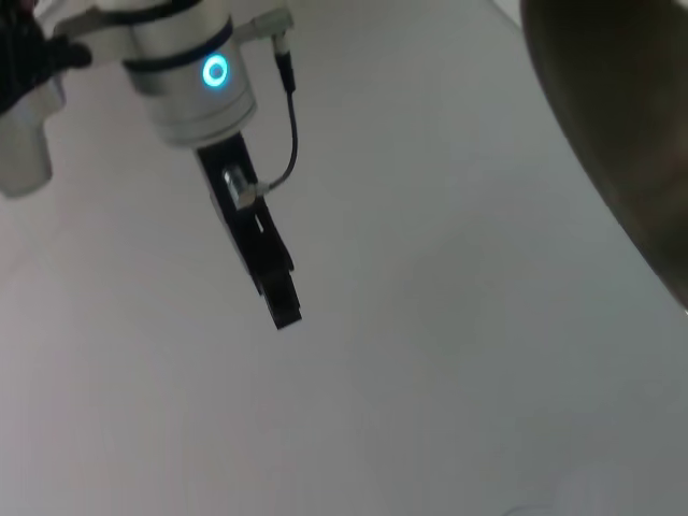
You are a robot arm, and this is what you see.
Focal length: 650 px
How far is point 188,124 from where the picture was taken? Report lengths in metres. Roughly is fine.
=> Approx. 0.26 metres
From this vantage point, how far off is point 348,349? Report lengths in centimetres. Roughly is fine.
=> Approx. 50 centimetres
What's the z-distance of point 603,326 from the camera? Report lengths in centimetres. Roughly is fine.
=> Approx. 48 centimetres
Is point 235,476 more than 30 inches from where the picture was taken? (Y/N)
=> N
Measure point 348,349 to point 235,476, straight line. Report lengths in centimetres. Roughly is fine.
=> Approx. 12 centimetres
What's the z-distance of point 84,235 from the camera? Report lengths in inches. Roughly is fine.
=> Approx. 21 inches
